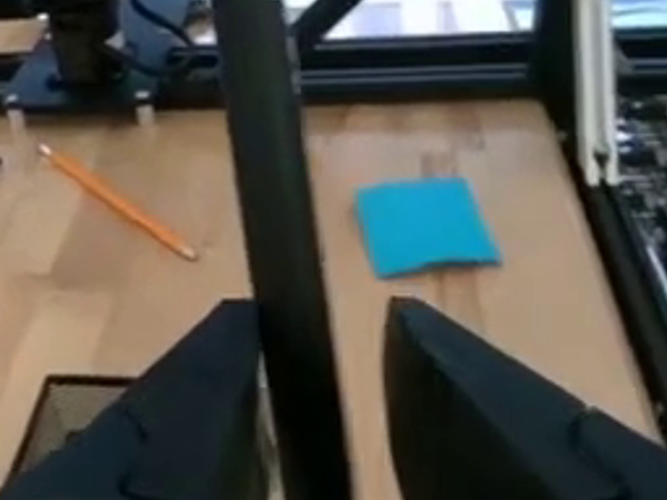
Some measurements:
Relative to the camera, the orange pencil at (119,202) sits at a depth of 22.3in.
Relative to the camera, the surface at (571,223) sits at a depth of 21.5in.
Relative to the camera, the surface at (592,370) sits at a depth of 18.1in.
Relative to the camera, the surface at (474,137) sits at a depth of 24.4in.
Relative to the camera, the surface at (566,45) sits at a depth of 23.9in.
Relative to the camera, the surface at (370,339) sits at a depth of 18.6in.
